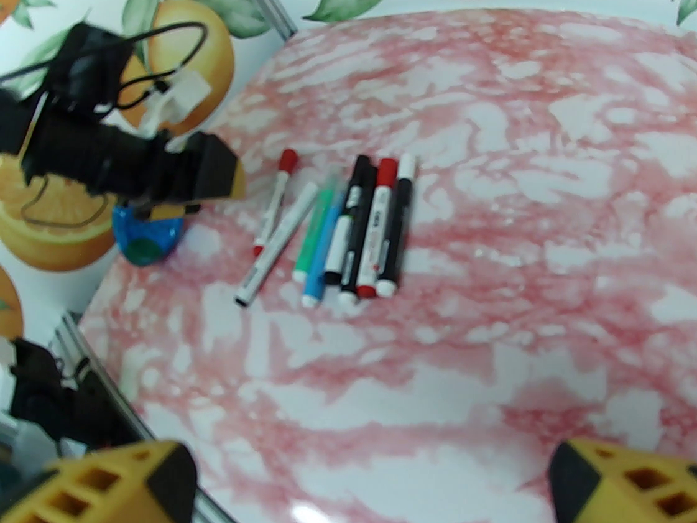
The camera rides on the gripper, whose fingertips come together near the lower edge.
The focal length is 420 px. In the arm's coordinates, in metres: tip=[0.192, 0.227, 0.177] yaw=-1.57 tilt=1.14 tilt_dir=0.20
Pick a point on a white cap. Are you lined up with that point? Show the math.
White cap: pixel (407, 166)
Where the gripper would land if lowered vertically: (488, 501)
Gap right in the picture ~ -0.031 m
Gap up in the picture ~ 0.287 m
Picture right, in the arm's axes = (cos(yaw), sin(yaw)) = (cos(-1.57), sin(-1.57)) = (0.001, -1.000)
Picture up, in the arm's axes = (-sin(yaw), cos(yaw)) = (1.000, 0.001)
Move = gap right * picture right + gap up * picture up = -0.031 * (0.001, -1.000) + 0.287 * (1.000, 0.001) = (0.287, 0.031) m
New position = tip + move = (0.192, 0.227) + (0.287, 0.031) = (0.479, 0.258) m
Length of the move = sqrt(0.287**2 + 0.031**2) = 0.289 m
Lined up (within 0.02 m)? 0.289 >= 0.02, so no
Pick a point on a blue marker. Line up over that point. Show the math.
Blue marker: pixel (313, 290)
Where the gripper would land if lowered vertically: (488, 501)
Gap right in the picture ~ -0.123 m
Gap up in the picture ~ 0.178 m
Picture right, in the arm's axes = (cos(yaw), sin(yaw)) = (cos(-1.57), sin(-1.57)) = (0.001, -1.000)
Picture up, in the arm's axes = (-sin(yaw), cos(yaw)) = (1.000, 0.001)
Move = gap right * picture right + gap up * picture up = -0.123 * (0.001, -1.000) + 0.178 * (1.000, 0.001) = (0.178, 0.123) m
New position = tip + move = (0.192, 0.227) + (0.178, 0.123) = (0.370, 0.350) m
Length of the move = sqrt(0.178**2 + 0.123**2) = 0.216 m
Lined up before moving (within 0.02 m)? 0.216 >= 0.02, so no
